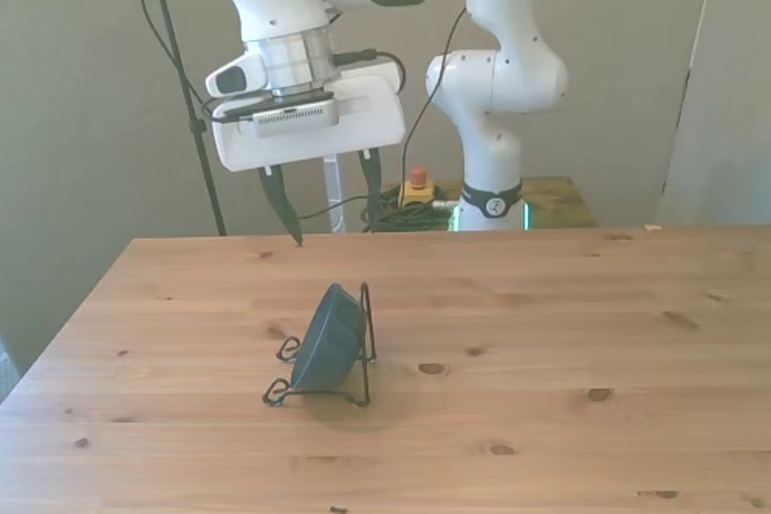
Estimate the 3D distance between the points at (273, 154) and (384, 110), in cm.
12.8
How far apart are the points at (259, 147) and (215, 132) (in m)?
0.046
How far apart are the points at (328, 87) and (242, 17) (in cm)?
10.1
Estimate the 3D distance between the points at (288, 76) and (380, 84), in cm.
9.0
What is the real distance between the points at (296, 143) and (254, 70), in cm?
8.5
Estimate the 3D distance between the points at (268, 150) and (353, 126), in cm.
9.6
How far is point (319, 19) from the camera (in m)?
0.583
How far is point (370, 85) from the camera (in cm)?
60.8
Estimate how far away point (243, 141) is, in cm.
64.1
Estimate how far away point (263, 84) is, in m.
0.591
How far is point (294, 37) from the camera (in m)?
0.569
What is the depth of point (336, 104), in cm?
62.1
